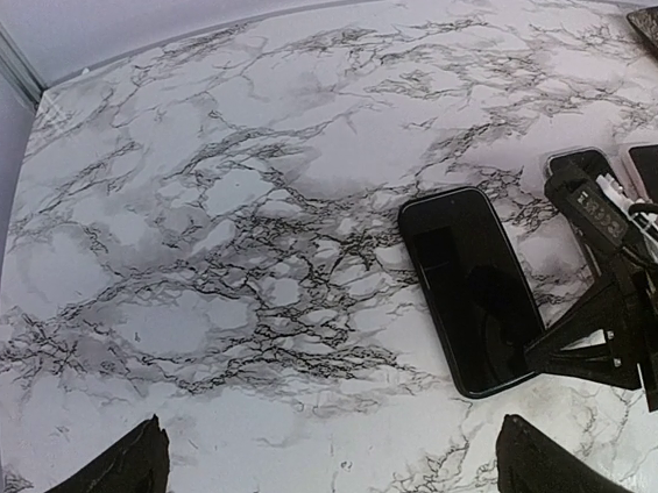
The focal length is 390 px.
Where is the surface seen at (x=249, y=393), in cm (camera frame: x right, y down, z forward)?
(-5.4, 10.1, 25.4)

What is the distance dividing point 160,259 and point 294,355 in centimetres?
13.3

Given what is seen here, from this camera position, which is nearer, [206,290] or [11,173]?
[206,290]

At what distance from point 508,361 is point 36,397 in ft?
1.229

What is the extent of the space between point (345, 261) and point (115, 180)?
231 millimetres

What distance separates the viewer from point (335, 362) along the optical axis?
10.22 inches

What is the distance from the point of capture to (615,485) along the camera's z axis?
5.3cm

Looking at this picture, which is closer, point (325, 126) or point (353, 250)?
point (353, 250)

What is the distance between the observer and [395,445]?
234 mm

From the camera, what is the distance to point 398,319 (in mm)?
269

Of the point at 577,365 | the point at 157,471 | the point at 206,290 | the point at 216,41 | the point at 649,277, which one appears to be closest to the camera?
the point at 157,471

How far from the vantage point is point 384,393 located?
249 mm

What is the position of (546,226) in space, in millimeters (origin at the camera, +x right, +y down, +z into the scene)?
(178, -16, 288)

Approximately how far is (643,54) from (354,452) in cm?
60.0

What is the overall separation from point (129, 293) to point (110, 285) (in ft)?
0.074

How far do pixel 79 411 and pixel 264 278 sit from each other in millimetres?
189

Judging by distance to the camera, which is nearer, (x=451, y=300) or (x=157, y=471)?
(x=157, y=471)

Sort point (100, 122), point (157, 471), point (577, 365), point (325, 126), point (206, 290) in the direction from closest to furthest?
1. point (157, 471)
2. point (577, 365)
3. point (206, 290)
4. point (325, 126)
5. point (100, 122)

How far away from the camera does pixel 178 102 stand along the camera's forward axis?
0.366 metres

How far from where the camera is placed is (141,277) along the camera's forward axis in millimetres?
292

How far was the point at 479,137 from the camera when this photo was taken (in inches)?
12.83

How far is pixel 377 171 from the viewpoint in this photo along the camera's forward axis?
317 mm

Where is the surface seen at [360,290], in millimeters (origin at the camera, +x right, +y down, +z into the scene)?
(22, 31, 279)
